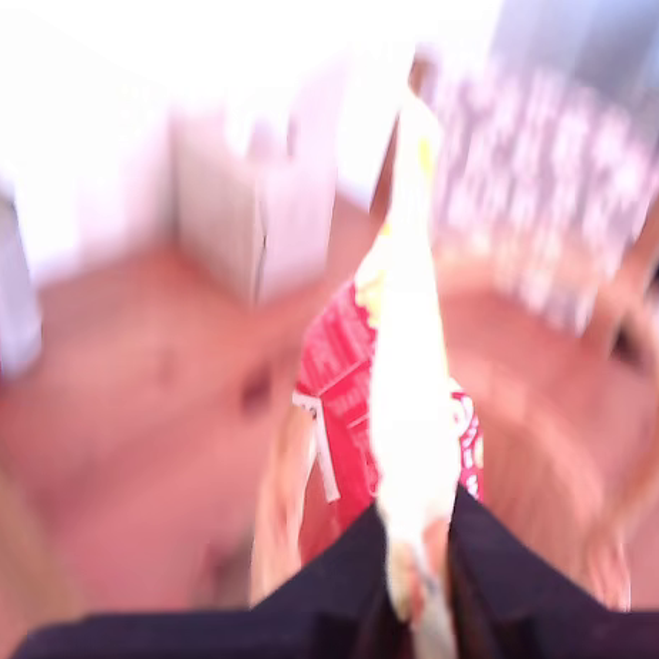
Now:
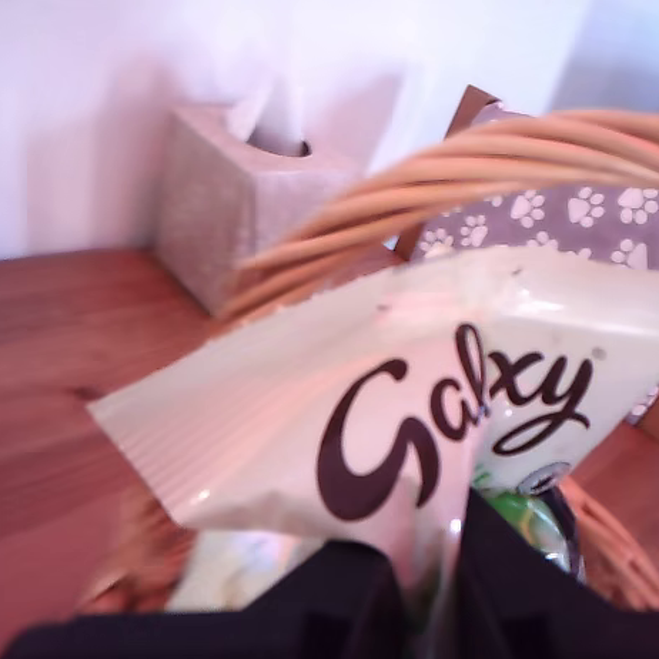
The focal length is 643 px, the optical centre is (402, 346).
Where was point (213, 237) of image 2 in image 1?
[230, 238]
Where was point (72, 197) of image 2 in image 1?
[108, 218]
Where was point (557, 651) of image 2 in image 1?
on the gripper
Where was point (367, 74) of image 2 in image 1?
[327, 63]
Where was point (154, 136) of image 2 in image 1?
[164, 156]
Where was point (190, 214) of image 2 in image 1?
[207, 220]
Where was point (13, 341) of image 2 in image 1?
[98, 346]
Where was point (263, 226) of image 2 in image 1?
[270, 226]
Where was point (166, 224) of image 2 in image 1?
[185, 227]
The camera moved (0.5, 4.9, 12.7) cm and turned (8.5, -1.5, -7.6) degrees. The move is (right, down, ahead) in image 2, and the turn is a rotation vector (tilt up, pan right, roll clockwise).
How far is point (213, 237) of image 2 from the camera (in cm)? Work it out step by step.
Same point in image 1: (230, 238)
Lens distortion: small
With the camera's turn undone = (230, 238) rotated by (-8.5, 1.5, 7.6) degrees = (260, 314)
Parallax in y = 314 - 237 = 77 px
Pixels from centre = 314 - 346 = -32 px
Depth = (focal length · move down - pixels from centre · move ahead) / parallax = (643 · 4.9 - (-32) · 12.7) / 77 = (3150.7 - (-406.4)) / 77 = 3557.1 / 77 = 46.2 cm
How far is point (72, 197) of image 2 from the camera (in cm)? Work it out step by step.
Same point in image 1: (108, 218)
Lens distortion: small
With the camera's turn undone = (108, 218) rotated by (-8.5, 1.5, 7.6) degrees = (147, 280)
Parallax in y = 280 - 197 = 83 px
Pixels from centre = 280 - 346 = -66 px
Depth = (focal length · move down - pixels from centre · move ahead) / parallax = (643 · 4.9 - (-66) · 12.7) / 83 = (3150.7 - (-838.2)) / 83 = 3988.9 / 83 = 48.1 cm
